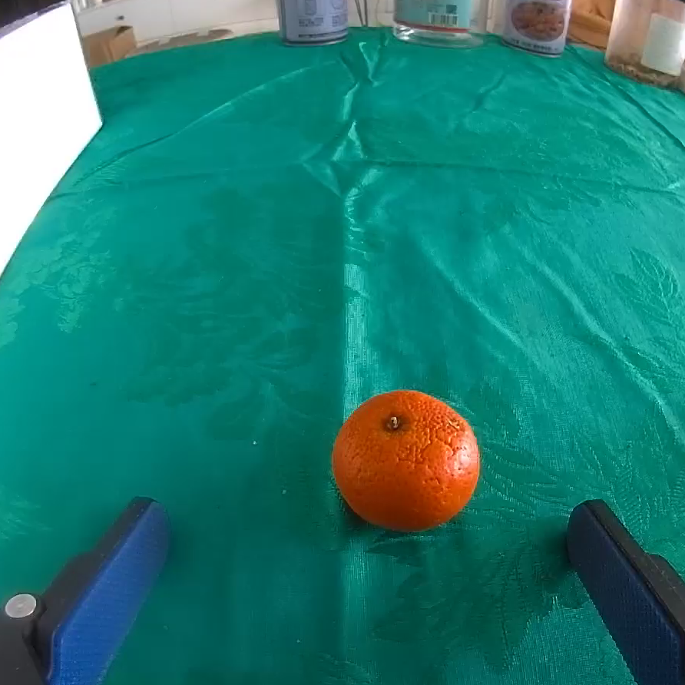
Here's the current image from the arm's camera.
the orange at column 405, row 458 width, estimated:
33 mm
sensor-to-orange at column 405, row 458 distance:
98 mm
